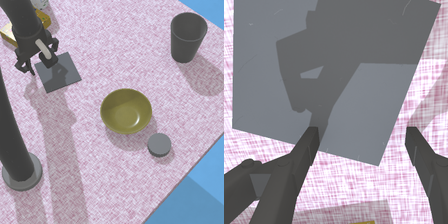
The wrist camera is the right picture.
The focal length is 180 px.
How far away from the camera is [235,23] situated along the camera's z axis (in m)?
0.10

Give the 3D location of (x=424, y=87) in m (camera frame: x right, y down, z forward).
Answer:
(0.050, -0.013, 0.097)

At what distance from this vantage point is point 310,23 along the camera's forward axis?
0.09 m

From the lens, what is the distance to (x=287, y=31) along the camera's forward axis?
96 mm

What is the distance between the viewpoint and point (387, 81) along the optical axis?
96mm

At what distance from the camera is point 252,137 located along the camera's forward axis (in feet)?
0.42

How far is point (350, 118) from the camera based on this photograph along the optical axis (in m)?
0.11

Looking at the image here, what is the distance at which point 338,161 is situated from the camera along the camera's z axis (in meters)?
0.12

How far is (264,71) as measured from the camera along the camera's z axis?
107mm

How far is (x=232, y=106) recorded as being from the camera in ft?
0.40
